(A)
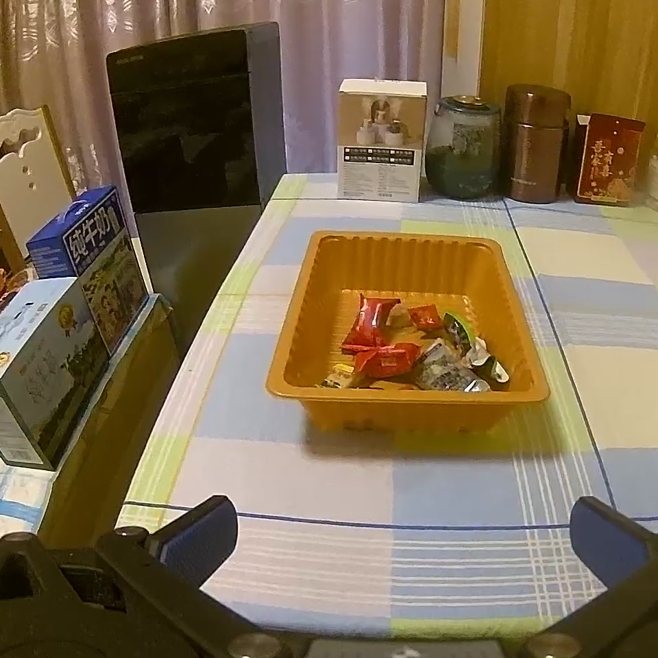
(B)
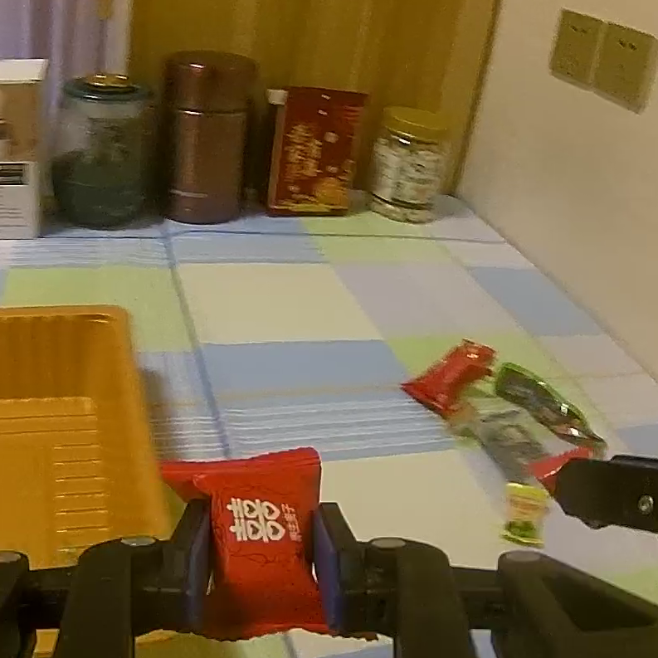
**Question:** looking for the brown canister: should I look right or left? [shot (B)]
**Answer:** left

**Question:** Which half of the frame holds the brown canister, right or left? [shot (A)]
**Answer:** right

